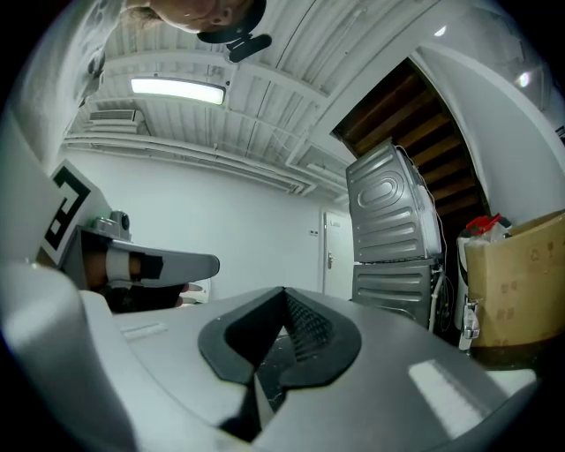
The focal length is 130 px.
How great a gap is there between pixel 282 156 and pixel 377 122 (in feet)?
4.860

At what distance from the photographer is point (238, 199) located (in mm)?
2087

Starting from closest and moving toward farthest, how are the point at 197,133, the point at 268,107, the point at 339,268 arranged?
1. the point at 268,107
2. the point at 197,133
3. the point at 339,268

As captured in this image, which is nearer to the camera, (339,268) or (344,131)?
(344,131)

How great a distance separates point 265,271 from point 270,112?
2215 millimetres

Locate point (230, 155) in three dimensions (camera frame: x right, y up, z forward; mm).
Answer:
(-783, 945, 1707)

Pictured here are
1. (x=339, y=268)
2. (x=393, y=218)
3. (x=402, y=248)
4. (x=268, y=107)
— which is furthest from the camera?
(x=339, y=268)

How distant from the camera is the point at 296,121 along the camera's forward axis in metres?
1.492

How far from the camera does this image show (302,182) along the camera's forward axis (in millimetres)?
2275

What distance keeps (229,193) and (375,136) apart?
2181 mm

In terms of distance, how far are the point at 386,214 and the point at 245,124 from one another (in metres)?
1.929

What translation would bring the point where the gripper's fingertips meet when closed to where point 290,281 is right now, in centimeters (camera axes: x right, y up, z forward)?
(9.0, -92.7, 199.8)

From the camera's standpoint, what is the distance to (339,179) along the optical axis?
213.9cm

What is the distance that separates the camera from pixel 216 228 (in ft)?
6.028

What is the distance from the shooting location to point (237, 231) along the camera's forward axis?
77.00 inches

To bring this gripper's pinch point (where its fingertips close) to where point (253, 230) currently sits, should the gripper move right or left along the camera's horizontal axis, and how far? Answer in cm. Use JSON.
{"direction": "left", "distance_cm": 49.8}

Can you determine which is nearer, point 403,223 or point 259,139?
point 403,223

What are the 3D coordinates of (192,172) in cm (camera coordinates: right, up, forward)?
(-154.7, 81.8, 186.2)

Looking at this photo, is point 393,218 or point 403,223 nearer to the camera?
point 403,223

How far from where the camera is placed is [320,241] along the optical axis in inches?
100.54

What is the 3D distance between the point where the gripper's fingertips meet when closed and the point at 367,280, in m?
0.871

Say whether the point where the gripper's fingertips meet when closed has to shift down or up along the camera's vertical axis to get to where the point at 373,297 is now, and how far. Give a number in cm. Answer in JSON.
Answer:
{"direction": "down", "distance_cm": 39.8}

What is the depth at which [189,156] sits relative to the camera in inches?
69.90

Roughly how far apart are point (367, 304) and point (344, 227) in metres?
2.382

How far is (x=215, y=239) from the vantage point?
179.5 cm

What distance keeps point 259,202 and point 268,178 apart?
0.450 meters

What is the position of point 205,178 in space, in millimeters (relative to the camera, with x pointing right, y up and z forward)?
(-1317, 710, 1932)
